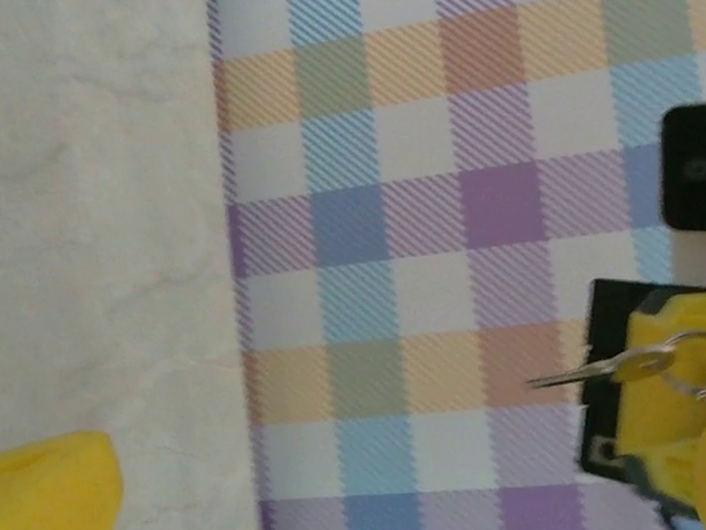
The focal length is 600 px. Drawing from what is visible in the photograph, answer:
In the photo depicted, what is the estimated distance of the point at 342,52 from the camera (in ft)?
2.262

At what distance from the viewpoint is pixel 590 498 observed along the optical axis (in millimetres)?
630

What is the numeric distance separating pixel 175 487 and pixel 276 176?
0.352m

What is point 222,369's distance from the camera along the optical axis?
2.036ft

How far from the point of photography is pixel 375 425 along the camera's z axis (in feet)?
2.261

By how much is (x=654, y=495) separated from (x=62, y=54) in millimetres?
459

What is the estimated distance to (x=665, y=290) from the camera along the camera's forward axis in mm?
173

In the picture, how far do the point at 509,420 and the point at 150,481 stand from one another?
0.365m

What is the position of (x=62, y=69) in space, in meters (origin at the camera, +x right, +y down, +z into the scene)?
(-0.208, -0.140, 0.438)

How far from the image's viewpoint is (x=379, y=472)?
68.9 cm

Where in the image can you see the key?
(610, 369)

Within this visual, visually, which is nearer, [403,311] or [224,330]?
[224,330]

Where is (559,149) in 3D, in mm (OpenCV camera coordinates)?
(224, -125, 630)

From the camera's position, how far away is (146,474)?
486 mm

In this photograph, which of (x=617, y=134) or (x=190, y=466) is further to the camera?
(x=617, y=134)

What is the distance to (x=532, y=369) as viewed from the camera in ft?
2.112

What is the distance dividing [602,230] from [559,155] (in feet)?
0.304

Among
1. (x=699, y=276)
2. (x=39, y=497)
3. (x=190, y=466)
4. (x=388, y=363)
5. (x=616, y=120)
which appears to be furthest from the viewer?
(x=388, y=363)
